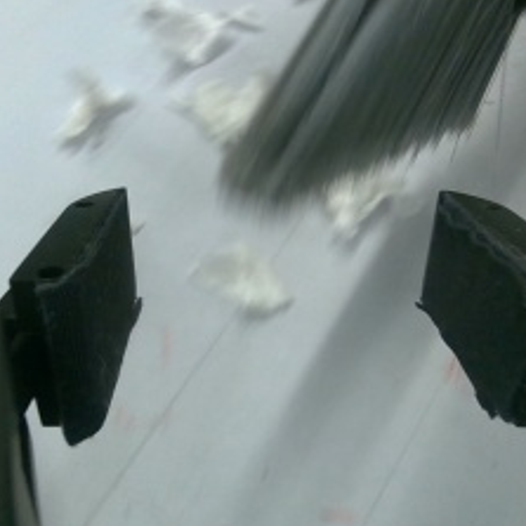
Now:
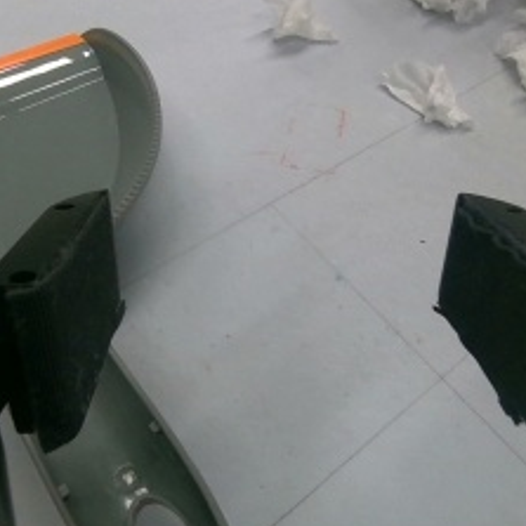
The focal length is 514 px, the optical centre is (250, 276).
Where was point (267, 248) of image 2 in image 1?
out of view
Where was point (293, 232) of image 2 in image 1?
[147, 504]
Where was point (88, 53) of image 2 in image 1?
out of view
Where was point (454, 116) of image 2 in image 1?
[272, 294]
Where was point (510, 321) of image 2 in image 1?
on the gripper
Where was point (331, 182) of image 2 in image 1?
[170, 427]
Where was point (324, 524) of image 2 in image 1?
out of view
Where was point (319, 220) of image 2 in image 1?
[168, 480]
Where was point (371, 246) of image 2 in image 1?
[221, 494]
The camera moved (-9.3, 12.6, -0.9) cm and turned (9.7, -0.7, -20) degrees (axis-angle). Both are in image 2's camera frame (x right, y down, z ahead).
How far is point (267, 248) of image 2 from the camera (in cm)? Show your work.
Match in image 1: out of view, so can't triangulate
Estimated depth ≈ 19.9 cm
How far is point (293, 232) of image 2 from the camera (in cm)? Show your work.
Match in image 1: (147, 504)
Lens distortion: small
With the camera's turn undone = (147, 504) rotated by (-9.7, 0.7, 20) degrees = (51, 560)
Disparity in y = 560 − 232 = 328 px
Pixels from centre = 560 − 276 = 284 px
Depth = (focal length × move down − pixels from centre × move ahead) ÷ disparity = (514 × 12.6 − 284 × (-0.9)) ÷ 328 = (6476.4 − (-255.6)) ÷ 328 = 6732 ÷ 328 = 20.5 cm
